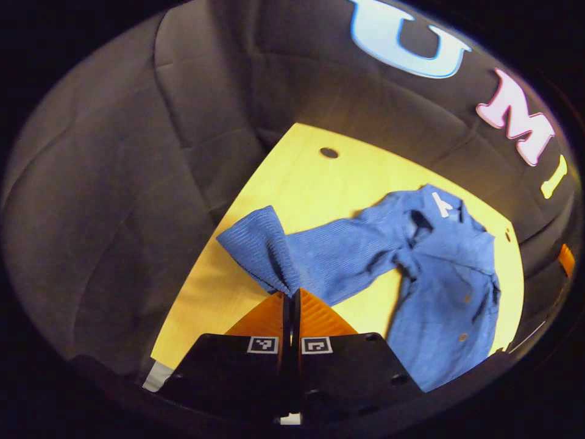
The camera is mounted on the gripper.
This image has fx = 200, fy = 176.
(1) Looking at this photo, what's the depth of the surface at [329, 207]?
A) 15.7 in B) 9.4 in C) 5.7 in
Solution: A
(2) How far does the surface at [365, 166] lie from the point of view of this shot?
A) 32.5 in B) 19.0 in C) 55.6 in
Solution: B
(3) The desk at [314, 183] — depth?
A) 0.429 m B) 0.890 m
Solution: A
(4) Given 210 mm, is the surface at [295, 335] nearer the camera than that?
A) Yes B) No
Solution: A
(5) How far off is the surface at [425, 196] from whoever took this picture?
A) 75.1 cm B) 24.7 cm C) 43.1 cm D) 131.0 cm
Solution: C
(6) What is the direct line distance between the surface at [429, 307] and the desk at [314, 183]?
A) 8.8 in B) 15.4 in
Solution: B
